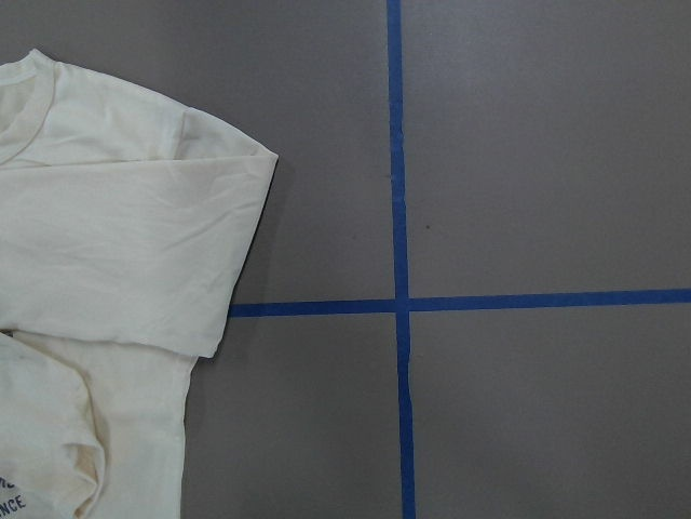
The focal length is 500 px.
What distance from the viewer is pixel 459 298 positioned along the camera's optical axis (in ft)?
1.193

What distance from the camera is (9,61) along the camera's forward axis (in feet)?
1.274

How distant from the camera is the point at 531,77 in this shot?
0.357m

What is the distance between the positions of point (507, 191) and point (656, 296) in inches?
5.03

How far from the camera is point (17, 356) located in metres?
0.389

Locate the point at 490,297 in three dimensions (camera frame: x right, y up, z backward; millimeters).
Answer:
(104, -29, -362)

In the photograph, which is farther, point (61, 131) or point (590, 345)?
point (61, 131)

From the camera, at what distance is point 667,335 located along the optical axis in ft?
1.156

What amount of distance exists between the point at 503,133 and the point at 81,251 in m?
0.327

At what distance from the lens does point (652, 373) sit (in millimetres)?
354

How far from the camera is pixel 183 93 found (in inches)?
14.86

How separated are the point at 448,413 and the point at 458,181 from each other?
0.170 m

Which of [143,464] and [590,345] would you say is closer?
[590,345]

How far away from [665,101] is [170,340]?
0.393m

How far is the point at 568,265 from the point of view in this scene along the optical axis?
35.7 cm

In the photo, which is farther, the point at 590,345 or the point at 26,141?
the point at 26,141

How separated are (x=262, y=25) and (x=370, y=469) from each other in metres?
0.340

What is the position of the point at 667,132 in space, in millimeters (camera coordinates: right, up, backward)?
(226, 88, -350)

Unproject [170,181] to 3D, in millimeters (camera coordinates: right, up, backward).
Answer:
(-132, 57, -373)

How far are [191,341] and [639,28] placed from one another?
389mm

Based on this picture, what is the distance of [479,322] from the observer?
363 millimetres
